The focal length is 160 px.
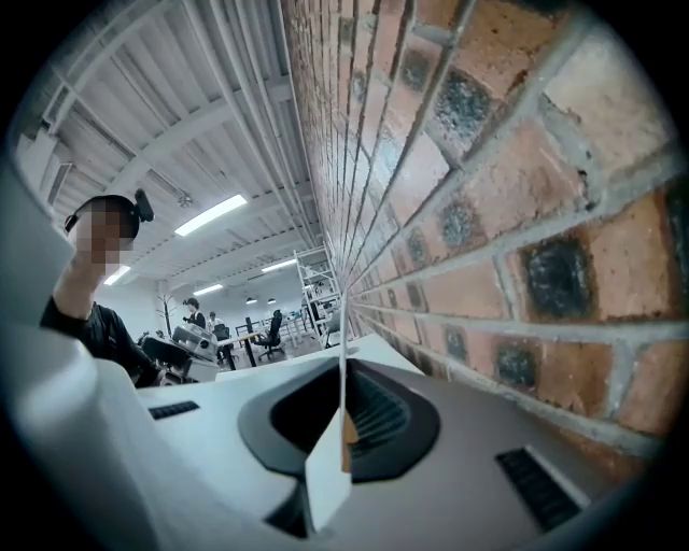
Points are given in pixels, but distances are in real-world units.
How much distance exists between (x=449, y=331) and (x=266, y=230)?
423.8cm

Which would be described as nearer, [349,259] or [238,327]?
[349,259]

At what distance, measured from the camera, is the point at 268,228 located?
366.7 centimetres

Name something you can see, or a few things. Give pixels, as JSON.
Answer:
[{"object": "card", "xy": [346, 414]}]

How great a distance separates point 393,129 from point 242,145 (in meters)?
2.39

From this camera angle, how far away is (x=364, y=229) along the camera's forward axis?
1.285 ft

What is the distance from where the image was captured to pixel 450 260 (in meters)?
0.14

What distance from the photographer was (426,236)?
16.4cm

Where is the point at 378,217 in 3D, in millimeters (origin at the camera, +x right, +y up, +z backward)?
(64, 102, -281)

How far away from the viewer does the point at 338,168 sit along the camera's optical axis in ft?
1.43

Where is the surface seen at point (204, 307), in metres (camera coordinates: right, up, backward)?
(-4.461, -1.064, -4.234)

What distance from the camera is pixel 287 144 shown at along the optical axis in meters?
1.75

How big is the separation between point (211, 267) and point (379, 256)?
17.069 ft

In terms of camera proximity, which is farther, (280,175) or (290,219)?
(290,219)

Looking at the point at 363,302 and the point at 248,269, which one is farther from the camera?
the point at 248,269

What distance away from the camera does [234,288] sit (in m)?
4.38

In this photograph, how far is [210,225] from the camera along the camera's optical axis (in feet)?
8.15

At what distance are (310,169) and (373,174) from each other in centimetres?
165.5
